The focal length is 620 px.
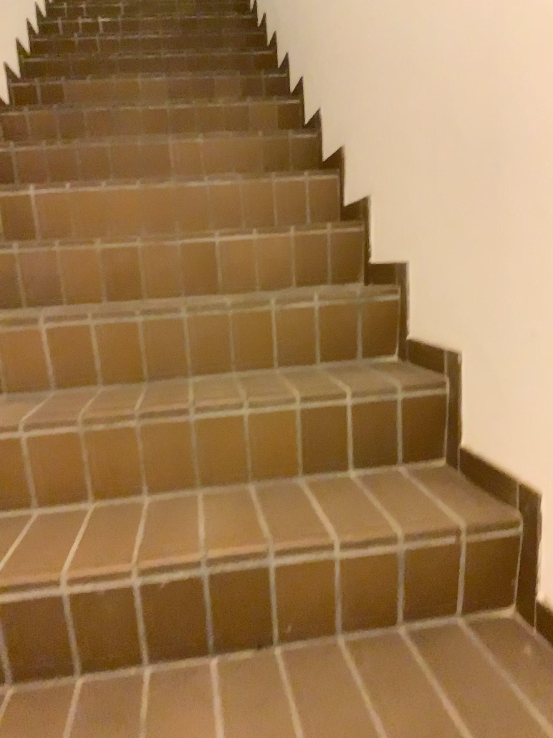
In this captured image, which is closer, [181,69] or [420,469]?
[420,469]

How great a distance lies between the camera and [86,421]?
1.20 metres

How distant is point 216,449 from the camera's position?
124 cm

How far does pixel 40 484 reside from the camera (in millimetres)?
1184

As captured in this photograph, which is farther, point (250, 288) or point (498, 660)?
point (250, 288)

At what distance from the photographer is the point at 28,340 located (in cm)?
144

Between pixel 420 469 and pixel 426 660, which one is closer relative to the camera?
pixel 426 660

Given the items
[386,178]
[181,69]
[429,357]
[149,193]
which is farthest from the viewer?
[181,69]

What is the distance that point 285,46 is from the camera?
9.25 feet

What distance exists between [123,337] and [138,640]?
72cm

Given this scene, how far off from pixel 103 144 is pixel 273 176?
702mm

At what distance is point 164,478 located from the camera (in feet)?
3.97

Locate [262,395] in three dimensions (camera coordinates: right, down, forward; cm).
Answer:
(-3, 7, 126)

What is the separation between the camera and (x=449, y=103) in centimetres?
123

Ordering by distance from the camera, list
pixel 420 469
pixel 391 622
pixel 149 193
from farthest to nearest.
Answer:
pixel 149 193, pixel 420 469, pixel 391 622

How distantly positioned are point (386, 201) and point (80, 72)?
1873mm

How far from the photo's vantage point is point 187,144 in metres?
2.24

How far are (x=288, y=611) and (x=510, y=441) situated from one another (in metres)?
0.46

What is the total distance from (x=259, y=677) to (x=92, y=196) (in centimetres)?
158

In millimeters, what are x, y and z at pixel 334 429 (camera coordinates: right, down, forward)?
(122, 142, 1276)

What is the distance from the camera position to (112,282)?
1.71 meters

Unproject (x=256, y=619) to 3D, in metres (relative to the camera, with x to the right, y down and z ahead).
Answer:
(-0.03, 0.43, 1.02)

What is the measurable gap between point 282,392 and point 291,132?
1.42 meters
